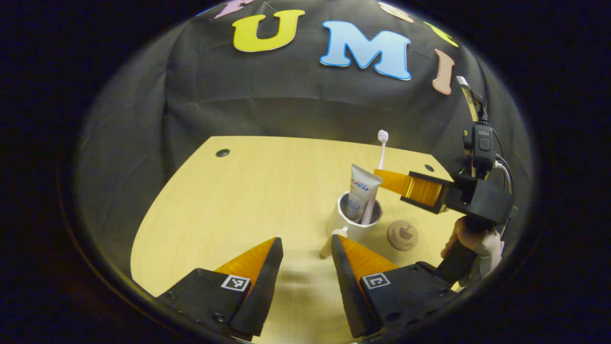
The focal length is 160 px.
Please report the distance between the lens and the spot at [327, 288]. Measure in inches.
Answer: Its depth is about 8.0 in.
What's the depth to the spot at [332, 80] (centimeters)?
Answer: 48.4 cm from the camera.
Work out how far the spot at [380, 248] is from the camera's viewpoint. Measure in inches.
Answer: The camera is 11.0 in from the spot at [380, 248].
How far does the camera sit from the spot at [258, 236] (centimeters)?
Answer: About 28.8 cm.
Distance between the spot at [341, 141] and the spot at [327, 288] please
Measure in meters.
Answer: approx 0.630 m
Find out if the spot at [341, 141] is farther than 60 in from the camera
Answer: no
